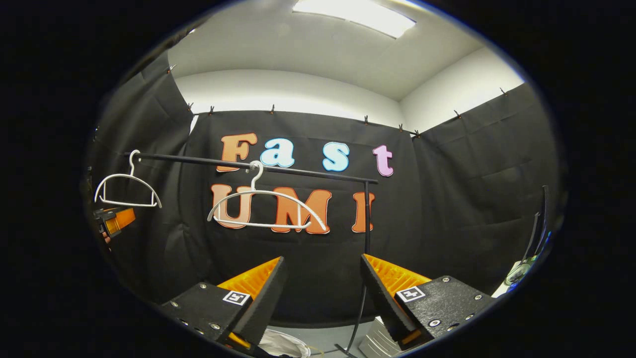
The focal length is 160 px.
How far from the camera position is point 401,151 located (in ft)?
4.28

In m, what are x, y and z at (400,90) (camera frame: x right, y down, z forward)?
(1.432, -1.838, 2.083)

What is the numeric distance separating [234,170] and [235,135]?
314 millimetres

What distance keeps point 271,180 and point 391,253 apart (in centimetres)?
110.8

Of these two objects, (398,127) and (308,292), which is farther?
(398,127)

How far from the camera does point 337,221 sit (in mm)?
1039

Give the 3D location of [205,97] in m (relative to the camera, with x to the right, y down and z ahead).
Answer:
(-1.419, -1.218, 1.326)

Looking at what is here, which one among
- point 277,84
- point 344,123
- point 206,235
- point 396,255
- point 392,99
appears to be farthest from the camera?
point 392,99

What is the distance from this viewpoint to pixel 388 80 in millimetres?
1925

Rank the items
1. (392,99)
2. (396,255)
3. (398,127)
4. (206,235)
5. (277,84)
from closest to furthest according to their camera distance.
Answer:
(206,235)
(396,255)
(398,127)
(277,84)
(392,99)

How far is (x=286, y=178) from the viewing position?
3.478ft

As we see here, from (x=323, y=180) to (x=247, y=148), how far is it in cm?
61.0

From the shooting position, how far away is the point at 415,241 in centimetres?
111.9

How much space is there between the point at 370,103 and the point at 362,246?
2.32 metres

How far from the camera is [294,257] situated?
2.998 ft

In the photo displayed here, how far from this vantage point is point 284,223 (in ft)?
3.20

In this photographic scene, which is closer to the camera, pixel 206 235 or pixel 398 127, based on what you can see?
pixel 206 235

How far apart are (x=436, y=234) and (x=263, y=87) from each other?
270.7 cm

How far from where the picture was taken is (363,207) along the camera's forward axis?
3.619 feet

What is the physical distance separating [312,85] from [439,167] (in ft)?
6.68

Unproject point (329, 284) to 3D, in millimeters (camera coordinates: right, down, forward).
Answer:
(74, 799, 894)

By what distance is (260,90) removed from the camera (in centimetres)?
166.9

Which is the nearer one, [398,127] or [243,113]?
[243,113]
